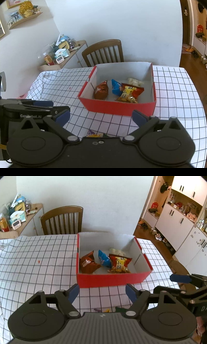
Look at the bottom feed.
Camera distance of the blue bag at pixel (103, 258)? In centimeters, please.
It's 41.1 centimeters away.
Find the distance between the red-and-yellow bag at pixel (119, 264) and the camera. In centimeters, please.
Around 38.4 centimeters.
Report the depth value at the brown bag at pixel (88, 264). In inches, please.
Roughly 14.7 inches from the viewpoint.
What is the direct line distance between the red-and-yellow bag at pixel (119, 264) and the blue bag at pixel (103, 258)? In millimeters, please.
My estimate is 74 millimeters.
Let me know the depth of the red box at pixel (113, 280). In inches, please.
I'd estimate 13.0 inches.
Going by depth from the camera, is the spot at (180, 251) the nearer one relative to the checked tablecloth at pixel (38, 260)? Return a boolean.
false
